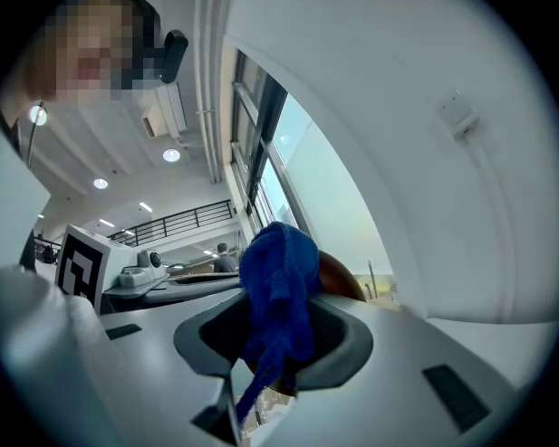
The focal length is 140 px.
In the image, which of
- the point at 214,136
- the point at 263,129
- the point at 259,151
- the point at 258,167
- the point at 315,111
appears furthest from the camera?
the point at 214,136

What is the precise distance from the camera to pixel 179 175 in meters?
4.486

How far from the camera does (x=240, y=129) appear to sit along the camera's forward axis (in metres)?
3.030

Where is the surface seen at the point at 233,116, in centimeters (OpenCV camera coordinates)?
(-112.0, -264.6, 274.3)

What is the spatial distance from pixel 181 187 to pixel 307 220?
17.172ft

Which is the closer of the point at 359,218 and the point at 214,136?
the point at 359,218

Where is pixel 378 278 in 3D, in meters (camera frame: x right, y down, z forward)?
(0.678, 0.375, 0.787)

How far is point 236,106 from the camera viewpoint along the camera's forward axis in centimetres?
248.0

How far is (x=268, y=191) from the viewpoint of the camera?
210.3cm

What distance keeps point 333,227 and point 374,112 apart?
900mm

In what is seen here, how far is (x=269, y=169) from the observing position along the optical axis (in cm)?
187.5

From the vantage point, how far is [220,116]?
258.7 cm

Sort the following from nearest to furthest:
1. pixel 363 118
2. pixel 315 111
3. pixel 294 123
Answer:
pixel 363 118
pixel 315 111
pixel 294 123

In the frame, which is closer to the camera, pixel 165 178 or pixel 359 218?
pixel 359 218

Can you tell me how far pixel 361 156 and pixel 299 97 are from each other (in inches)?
17.20

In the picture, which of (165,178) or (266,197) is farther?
(165,178)

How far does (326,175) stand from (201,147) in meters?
4.860

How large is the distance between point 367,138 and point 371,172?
0.368ft

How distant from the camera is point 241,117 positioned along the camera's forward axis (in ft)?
8.841

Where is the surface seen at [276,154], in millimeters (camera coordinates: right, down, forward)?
(-30, -851, 1568)

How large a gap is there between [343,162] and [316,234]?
96.6cm

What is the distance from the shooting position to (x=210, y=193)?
4828mm

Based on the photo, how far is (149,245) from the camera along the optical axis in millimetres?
3555
